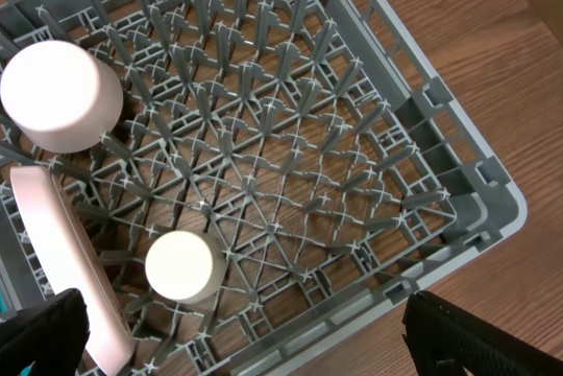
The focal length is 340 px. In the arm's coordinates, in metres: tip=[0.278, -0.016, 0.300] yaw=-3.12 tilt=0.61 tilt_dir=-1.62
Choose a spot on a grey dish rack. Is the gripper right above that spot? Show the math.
Grey dish rack: pixel (343, 113)
Spot straight below the gripper: (234, 263)
Error right in the picture ≈ 0.135 m
Error up in the picture ≈ 0.184 m
Picture right, in the arm's axes = (cos(yaw), sin(yaw)) = (cos(-3.12), sin(-3.12)) = (-1.000, -0.022)
Picture up, in the arm's axes = (-sin(yaw), cos(yaw)) = (0.022, -1.000)
Move = error right × picture right + error up × picture up = 0.135 × (-1.000, -0.022) + 0.184 × (0.022, -1.000) = (-0.131, -0.187) m
New position = tip + move = (0.278, -0.016) + (-0.131, -0.187) = (0.147, -0.203) m
Length of the move = √((-0.131)² + (-0.187)²) = 0.228 m
Lined up (within 0.02 m)? 0.228 ≥ 0.02, so no
